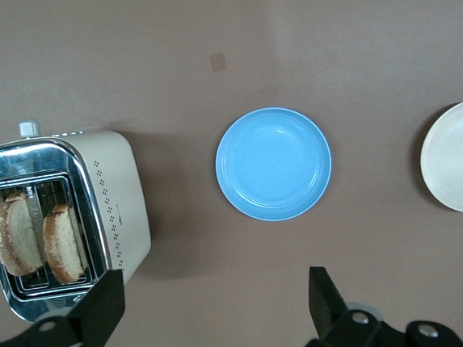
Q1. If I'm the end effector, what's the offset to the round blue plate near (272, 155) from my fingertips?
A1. The fingertips need to go 2.8 inches to the right, 1.2 inches up and 15.5 inches forward.

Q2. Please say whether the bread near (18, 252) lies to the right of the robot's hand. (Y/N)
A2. N

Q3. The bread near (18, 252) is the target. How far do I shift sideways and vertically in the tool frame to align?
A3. In the gripper frame, pointing the fingers straight at the bread near (18, 252) calls for a shift of 10.0 inches to the left and 2.8 inches down.

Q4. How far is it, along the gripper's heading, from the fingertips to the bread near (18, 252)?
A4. The bread near (18, 252): 7.9 inches.

